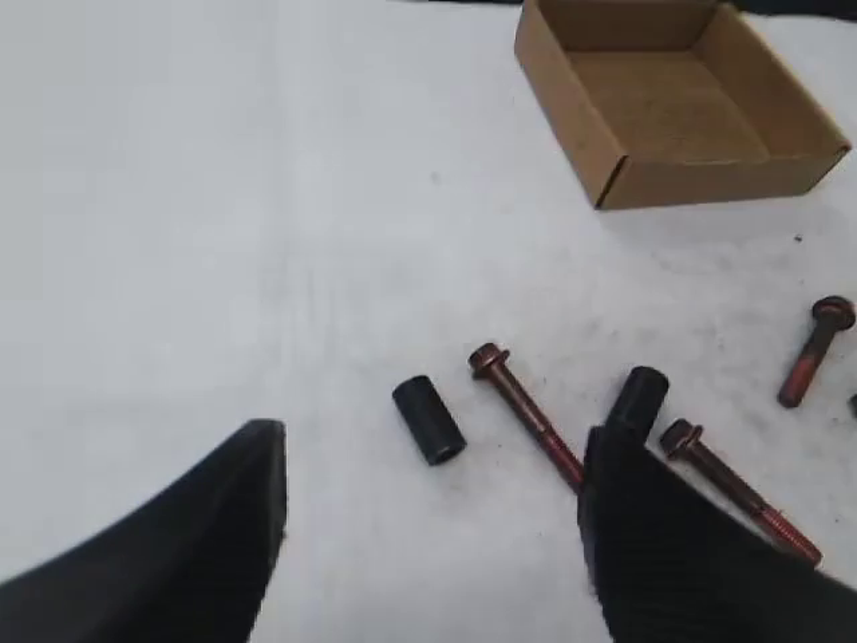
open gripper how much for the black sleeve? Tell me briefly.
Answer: My estimate is 18mm.
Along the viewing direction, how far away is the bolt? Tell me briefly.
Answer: Roughly 282mm.
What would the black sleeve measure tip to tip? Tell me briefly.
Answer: It's about 37mm long.
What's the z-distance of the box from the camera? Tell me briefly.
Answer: Looks like 455mm.
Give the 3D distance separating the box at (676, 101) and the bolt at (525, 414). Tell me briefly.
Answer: It comes to 283mm.
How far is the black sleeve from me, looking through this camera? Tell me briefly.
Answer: Approximately 267mm.
